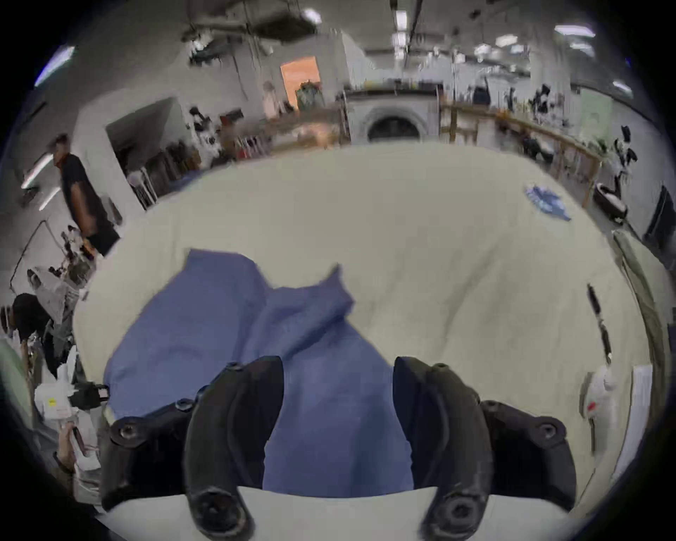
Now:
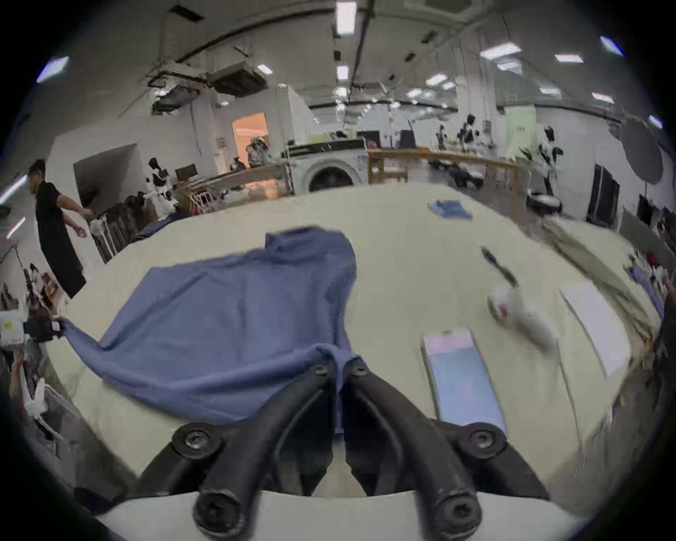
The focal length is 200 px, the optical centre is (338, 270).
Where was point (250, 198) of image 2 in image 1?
[299, 142]
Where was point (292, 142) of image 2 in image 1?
[348, 86]
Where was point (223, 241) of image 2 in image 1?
[258, 203]
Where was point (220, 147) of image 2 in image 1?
[268, 90]
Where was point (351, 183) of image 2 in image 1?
[416, 134]
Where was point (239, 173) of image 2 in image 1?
[288, 118]
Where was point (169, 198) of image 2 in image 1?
[213, 142]
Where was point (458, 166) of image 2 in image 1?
[529, 134]
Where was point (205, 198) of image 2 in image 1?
[251, 142]
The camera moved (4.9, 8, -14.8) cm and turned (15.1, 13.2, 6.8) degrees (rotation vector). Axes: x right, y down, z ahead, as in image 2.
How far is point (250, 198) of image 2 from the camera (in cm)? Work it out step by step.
In image 1: (299, 142)
Lens distortion: too large to triangulate
Depth ≈ 186.4 cm
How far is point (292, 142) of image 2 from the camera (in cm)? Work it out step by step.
In image 1: (348, 86)
Lens distortion: too large to triangulate
Depth ≈ 253.2 cm
